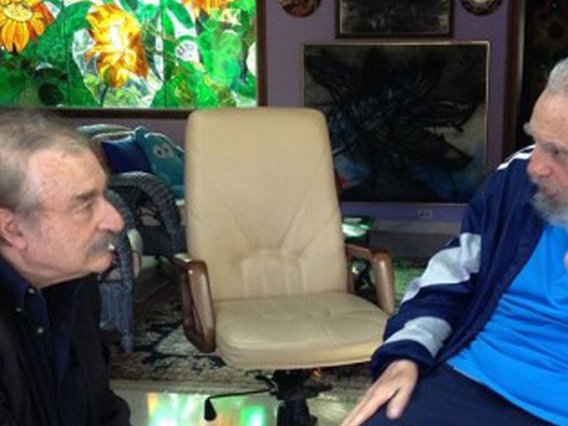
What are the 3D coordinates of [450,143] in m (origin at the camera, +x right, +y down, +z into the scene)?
(1.14, -0.48, 6.48)

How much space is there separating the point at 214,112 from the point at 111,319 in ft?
4.51

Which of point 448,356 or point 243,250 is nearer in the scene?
point 448,356

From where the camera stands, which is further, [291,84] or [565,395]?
[291,84]

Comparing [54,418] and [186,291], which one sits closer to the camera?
[54,418]

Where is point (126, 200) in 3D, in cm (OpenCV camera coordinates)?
(-77, -6, 471)

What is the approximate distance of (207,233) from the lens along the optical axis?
2857mm

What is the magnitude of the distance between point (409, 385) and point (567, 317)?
31 centimetres

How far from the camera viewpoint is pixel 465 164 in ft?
21.3

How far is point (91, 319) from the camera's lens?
1.59 meters

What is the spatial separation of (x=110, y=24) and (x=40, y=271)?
5.81m

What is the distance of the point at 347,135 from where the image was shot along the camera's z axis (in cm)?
663

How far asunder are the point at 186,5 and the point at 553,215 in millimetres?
5452

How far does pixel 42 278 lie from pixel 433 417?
727 millimetres

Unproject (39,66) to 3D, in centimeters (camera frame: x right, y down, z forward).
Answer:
(-179, -107, 715)

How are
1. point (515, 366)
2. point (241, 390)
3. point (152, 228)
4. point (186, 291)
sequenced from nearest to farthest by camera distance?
1. point (515, 366)
2. point (186, 291)
3. point (241, 390)
4. point (152, 228)

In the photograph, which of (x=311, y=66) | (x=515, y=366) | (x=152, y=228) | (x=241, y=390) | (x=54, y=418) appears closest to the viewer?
(x=54, y=418)

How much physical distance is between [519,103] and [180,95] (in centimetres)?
240

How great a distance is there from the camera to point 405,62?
6483mm

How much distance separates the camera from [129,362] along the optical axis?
381 centimetres

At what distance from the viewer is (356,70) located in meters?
6.58

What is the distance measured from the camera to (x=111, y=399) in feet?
5.48

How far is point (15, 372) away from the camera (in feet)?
4.33
